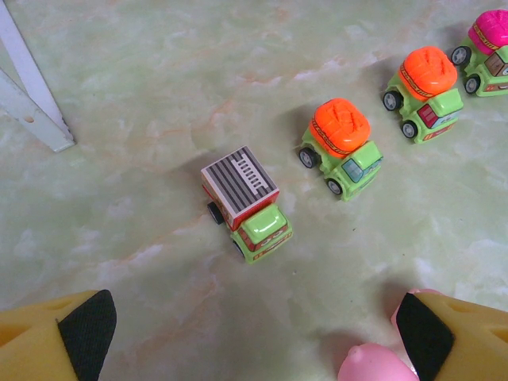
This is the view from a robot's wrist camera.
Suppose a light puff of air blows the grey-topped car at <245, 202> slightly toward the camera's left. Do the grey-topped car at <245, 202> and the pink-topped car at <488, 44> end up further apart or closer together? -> Further apart
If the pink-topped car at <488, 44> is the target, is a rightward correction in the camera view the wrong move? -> No
